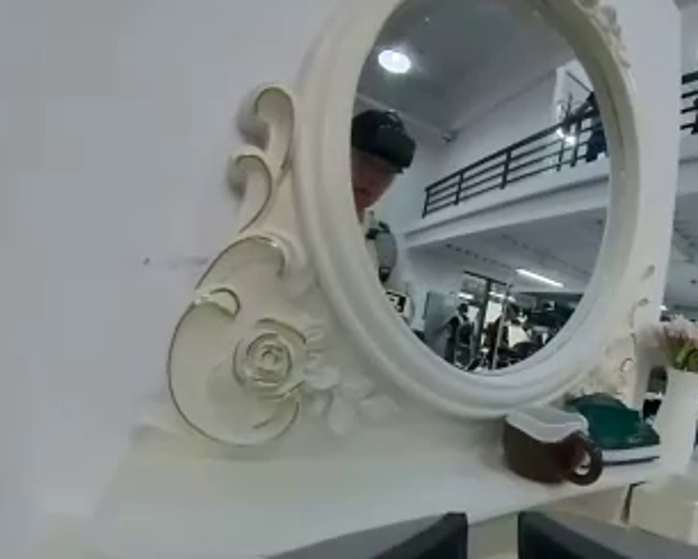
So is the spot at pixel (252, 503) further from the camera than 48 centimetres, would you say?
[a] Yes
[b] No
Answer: [b]
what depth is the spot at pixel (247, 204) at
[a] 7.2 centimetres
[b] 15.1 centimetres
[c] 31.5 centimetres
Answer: [c]
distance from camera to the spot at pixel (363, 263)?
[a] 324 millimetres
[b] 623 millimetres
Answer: [a]
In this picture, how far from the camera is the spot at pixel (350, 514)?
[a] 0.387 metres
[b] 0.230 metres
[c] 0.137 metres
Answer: [b]
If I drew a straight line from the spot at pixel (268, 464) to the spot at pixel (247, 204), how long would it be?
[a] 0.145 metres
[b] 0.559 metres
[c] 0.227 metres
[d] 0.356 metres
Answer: [c]
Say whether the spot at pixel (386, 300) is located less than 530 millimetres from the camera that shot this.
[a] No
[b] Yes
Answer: [b]
